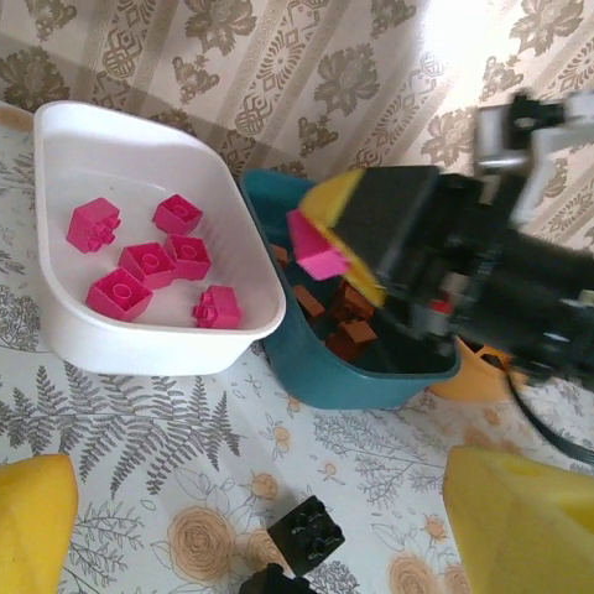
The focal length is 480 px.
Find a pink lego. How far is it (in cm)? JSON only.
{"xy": [95, 219], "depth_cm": 35.8}
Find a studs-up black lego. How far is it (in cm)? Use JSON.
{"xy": [305, 535], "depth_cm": 27.5}
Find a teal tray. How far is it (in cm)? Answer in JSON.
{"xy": [308, 368], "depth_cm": 33.9}
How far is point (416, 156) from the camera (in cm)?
54.6
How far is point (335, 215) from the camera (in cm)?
23.4
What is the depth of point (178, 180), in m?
0.459
